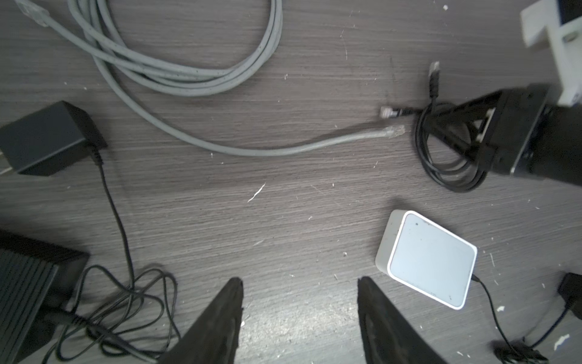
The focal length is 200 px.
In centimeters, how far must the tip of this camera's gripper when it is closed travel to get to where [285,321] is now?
13.8

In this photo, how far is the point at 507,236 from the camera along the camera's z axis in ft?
0.899

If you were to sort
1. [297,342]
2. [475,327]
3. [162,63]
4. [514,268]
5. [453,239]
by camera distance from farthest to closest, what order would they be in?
[514,268] → [475,327] → [453,239] → [297,342] → [162,63]

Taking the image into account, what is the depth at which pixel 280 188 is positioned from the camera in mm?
214

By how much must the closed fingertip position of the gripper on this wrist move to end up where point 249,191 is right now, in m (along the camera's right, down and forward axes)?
(-0.049, -0.034, 0.112)

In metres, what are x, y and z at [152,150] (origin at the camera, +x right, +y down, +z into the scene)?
(-0.137, -0.021, 0.190)

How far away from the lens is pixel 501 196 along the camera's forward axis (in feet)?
0.914

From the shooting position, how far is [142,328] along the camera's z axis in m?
0.173

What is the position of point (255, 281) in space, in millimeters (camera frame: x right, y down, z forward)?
(-41, 98, 199)

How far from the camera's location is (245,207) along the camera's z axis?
204mm

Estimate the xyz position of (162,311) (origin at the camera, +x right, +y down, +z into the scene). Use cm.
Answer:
(-11.9, 11.3, 17.8)

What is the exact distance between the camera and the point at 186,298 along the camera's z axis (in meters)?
0.185

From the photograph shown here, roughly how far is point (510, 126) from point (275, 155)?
0.656ft

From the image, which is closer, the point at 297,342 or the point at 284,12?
the point at 297,342

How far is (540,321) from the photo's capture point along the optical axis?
27.1cm

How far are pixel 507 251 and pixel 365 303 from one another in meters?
0.318

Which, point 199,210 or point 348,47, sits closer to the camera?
point 199,210

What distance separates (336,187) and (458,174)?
0.560ft

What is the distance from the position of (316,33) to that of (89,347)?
13.63 inches

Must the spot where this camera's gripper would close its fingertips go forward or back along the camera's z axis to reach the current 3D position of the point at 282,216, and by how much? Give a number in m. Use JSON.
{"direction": "forward", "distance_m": 0.117}

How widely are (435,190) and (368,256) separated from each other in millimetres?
118

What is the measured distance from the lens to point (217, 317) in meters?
0.068

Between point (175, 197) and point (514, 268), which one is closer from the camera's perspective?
point (175, 197)

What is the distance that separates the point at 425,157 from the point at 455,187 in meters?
0.060

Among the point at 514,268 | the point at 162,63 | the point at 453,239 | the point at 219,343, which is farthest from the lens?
the point at 514,268

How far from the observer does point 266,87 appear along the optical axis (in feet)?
0.724

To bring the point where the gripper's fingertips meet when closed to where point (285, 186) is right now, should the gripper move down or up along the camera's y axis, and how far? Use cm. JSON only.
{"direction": "up", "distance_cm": 3.9}
